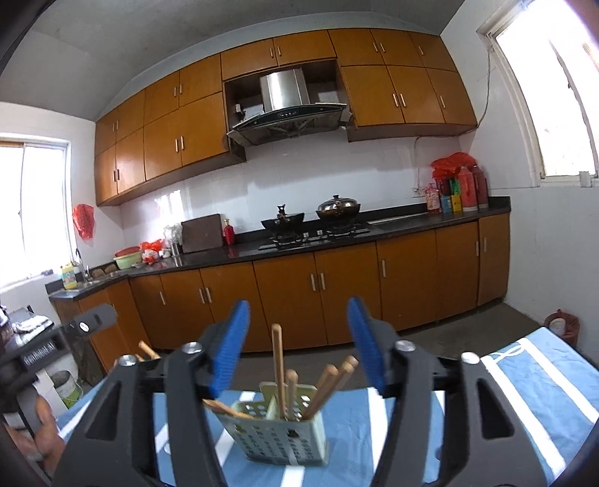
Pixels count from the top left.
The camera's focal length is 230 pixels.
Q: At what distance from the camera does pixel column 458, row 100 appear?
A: ~128.8 cm
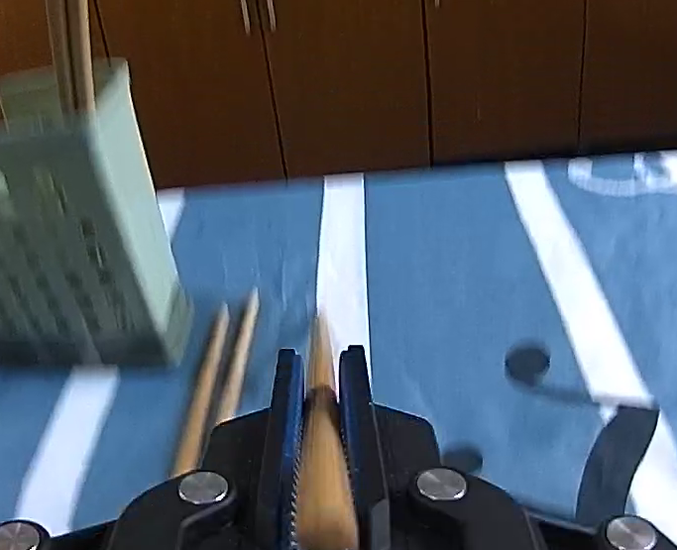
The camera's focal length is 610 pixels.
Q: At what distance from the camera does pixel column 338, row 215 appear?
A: ~40.8 cm
